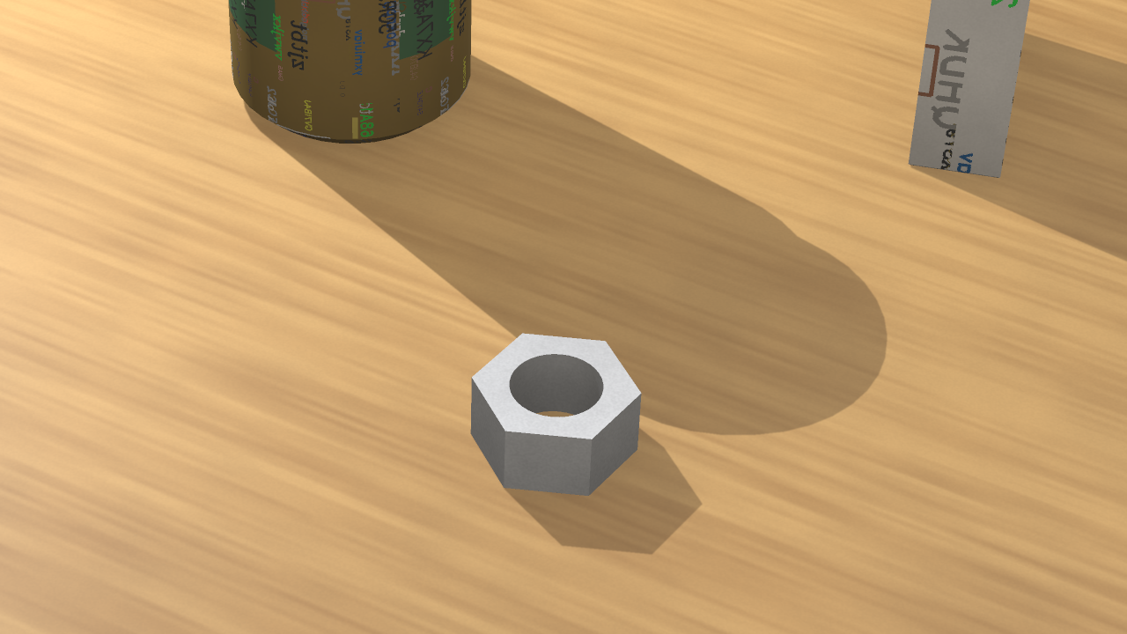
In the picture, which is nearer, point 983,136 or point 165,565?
point 165,565

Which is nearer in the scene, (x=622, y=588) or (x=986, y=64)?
(x=622, y=588)

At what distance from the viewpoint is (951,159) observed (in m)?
0.85

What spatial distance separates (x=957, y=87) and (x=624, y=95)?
4.15 inches

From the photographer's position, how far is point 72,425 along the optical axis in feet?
2.48

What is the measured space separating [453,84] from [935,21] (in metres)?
0.14

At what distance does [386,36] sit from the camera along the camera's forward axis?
82.3 centimetres

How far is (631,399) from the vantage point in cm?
74.1

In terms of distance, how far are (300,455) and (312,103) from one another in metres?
0.13

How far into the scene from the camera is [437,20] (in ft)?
2.73

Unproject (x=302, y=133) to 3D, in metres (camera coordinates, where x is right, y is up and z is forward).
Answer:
(-0.077, 0.054, 0.846)

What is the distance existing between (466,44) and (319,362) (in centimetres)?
12.7

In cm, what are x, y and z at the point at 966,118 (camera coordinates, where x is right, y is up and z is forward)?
(11.8, 5.8, 83.9)

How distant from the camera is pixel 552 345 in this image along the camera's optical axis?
2.479 ft

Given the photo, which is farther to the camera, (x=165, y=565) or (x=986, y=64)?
(x=986, y=64)

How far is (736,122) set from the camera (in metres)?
0.87

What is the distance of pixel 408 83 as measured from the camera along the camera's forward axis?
0.84 m

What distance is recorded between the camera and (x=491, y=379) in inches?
29.31

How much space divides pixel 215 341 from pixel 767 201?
17.0cm

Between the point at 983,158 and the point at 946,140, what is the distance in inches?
0.49

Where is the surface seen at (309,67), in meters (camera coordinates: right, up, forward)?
(-0.074, 0.072, 0.829)
